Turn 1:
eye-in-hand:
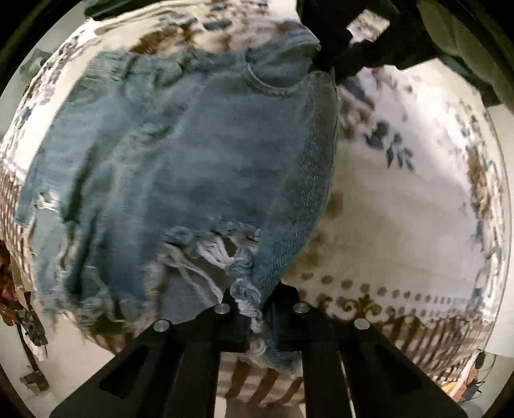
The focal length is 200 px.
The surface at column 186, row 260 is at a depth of 6.0 inches.
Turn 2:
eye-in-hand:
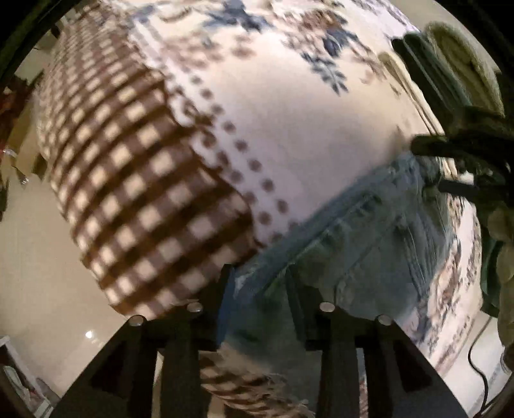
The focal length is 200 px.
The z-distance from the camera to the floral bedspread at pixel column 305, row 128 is 6.6 inches.
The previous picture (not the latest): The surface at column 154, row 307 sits 5.5 inches from the camera.
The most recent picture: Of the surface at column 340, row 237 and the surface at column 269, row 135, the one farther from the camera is the surface at column 269, row 135.
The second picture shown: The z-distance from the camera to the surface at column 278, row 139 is 6.4 inches.
